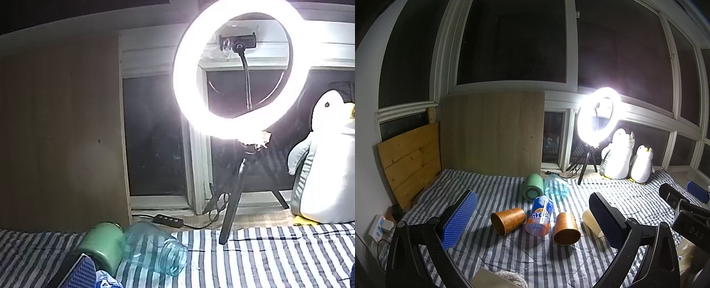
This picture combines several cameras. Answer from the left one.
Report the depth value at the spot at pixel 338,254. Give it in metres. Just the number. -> 0.495
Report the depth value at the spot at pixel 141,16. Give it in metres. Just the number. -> 0.628
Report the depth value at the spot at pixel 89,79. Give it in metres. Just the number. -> 0.635
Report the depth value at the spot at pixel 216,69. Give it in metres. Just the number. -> 0.673
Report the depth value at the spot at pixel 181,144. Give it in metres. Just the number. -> 0.756
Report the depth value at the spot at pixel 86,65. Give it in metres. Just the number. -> 0.634
